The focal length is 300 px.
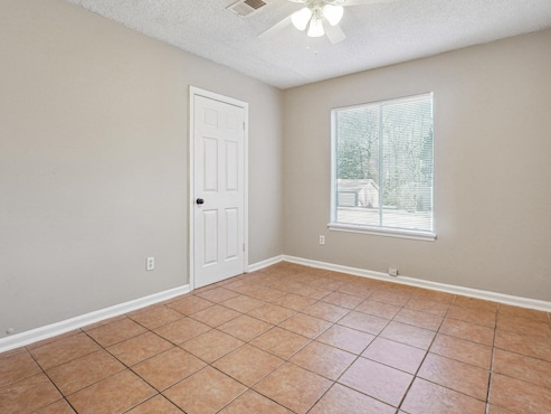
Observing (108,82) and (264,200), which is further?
(264,200)

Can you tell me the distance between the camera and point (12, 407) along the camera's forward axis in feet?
5.10

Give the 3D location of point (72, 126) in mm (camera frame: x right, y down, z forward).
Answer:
(-1641, -645, 2406)

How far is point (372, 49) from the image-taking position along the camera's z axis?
321cm

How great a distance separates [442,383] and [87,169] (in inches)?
118

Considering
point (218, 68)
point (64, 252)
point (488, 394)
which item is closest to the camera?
point (488, 394)

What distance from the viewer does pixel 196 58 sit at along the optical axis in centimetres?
334

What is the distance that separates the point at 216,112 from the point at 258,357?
269 cm

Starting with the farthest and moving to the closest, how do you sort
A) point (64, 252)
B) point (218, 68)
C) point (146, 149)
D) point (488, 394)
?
point (218, 68)
point (146, 149)
point (64, 252)
point (488, 394)

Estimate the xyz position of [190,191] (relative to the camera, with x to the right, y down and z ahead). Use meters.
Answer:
(-0.94, -0.17, 3.31)

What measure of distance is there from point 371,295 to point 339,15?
261 cm

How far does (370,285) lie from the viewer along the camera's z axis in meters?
3.55

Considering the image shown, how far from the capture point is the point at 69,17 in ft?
7.83

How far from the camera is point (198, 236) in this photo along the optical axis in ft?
11.2

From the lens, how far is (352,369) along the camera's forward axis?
1945mm

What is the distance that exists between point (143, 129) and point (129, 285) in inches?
58.9

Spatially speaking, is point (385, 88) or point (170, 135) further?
point (385, 88)

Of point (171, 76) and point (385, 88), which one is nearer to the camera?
point (171, 76)

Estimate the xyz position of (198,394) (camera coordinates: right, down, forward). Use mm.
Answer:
(-435, 1052, 1688)

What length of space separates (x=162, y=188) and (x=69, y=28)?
1493 millimetres

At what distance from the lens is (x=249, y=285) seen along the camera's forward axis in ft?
11.7

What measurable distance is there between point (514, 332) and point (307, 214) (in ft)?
8.56

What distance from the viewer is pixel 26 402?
1597mm
